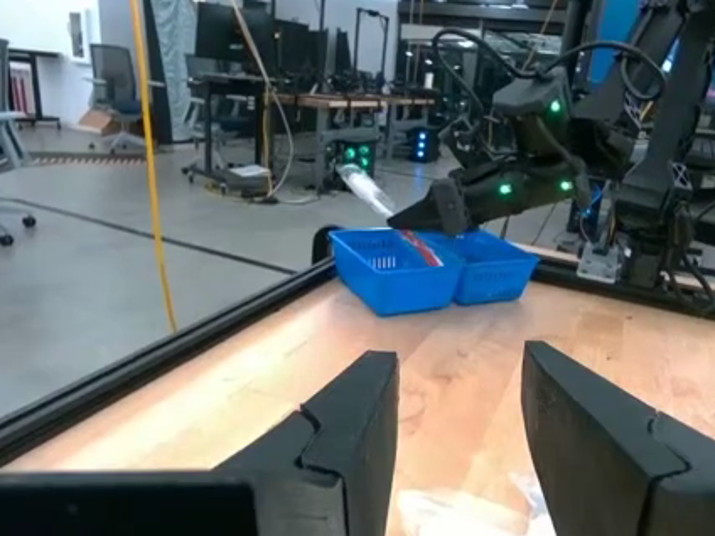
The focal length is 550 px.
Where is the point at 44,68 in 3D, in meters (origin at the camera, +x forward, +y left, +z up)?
(5.168, 2.815, 1.808)

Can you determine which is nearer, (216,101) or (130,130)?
(216,101)

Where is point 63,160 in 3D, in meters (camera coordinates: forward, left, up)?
(5.003, 2.563, 0.938)

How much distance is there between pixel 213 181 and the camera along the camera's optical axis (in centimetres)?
461.8

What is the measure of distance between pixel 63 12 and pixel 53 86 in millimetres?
664

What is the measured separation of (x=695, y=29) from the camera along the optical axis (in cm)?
59.0

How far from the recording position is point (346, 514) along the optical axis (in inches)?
2.39

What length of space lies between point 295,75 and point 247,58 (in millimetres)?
387

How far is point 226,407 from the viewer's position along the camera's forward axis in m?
0.419

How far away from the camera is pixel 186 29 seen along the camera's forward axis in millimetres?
4489

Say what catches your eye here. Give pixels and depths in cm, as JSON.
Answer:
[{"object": "bin", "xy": [403, 277], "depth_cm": 58.2}, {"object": "black frame rail", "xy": [117, 385], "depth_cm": 42.6}]

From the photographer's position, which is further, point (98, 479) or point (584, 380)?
point (584, 380)

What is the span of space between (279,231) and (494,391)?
10.343 ft

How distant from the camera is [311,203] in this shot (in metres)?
4.239

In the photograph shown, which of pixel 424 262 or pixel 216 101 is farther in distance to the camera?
pixel 216 101

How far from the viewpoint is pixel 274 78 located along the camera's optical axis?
13.361 feet

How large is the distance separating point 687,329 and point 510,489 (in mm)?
411

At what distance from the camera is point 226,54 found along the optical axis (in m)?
4.174
